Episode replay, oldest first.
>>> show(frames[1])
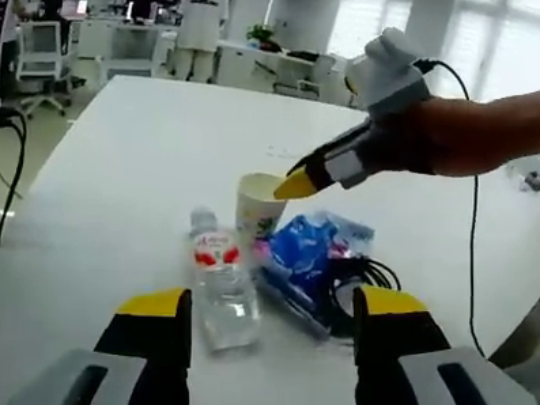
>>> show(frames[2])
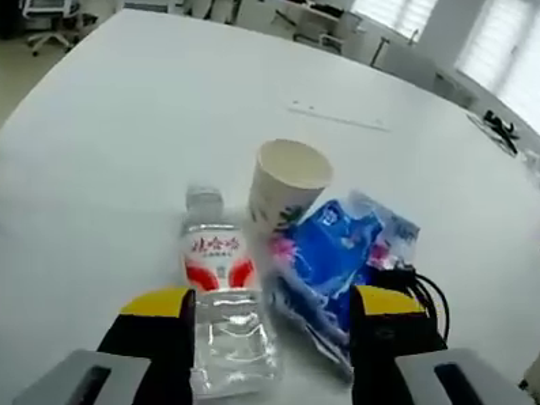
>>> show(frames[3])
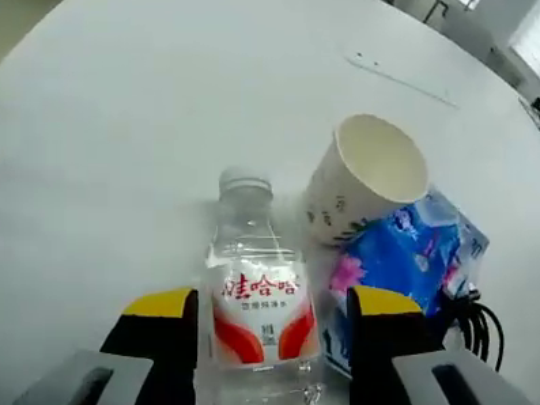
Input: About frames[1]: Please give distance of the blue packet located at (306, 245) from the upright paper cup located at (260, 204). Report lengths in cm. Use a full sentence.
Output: The estimated distance from the upright paper cup located at (260, 204) to the blue packet located at (306, 245) is 8.3 cm.
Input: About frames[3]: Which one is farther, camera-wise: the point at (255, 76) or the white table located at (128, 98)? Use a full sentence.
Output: Out of the point at (255, 76) and the white table located at (128, 98), the one further from the camera is the point at (255, 76).
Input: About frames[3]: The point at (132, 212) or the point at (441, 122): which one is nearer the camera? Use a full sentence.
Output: Between the point at (132, 212) and the point at (441, 122), the one that comes first in depth is the point at (132, 212).
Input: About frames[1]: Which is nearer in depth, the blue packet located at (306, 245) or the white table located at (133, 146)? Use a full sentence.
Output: Comparing the blue packet located at (306, 245) and the white table located at (133, 146), the smaller distance from the camera belongs to the blue packet.
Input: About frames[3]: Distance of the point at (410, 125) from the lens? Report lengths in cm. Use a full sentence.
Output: From the lens, the point at (410, 125) is about 35.4 cm away.
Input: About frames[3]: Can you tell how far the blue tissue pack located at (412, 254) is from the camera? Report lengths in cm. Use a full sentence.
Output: The picture puts the blue tissue pack located at (412, 254) at a depth of 19.6 cm.
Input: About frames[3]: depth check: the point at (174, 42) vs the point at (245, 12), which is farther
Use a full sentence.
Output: For the point at (174, 42) versus the point at (245, 12), the deeper object is the point at (245, 12).
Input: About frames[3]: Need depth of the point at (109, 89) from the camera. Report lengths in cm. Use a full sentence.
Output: The camera sees the point at (109, 89) at a depth of 21.7 cm.
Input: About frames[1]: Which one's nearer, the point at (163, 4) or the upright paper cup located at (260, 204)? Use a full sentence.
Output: In the depth comparison of the point at (163, 4) and the upright paper cup located at (260, 204), the closer one is the upright paper cup located at (260, 204).
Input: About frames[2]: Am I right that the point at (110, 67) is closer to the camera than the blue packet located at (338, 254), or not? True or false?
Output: false
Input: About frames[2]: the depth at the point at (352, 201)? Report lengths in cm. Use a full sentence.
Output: The point at (352, 201) has a depth from the camera of 34.6 cm.
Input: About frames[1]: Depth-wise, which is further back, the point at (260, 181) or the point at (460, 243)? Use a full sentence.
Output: Of the point at (260, 181) and the point at (460, 243), the one with the larger depth is the point at (460, 243).
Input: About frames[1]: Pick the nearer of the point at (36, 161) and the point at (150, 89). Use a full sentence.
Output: Looking at the point at (36, 161) and the point at (150, 89), what sits nearer the lens is the point at (150, 89).
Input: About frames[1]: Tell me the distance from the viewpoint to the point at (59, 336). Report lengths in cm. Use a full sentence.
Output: In camera coordinates, the point at (59, 336) has a depth of 19.7 cm.
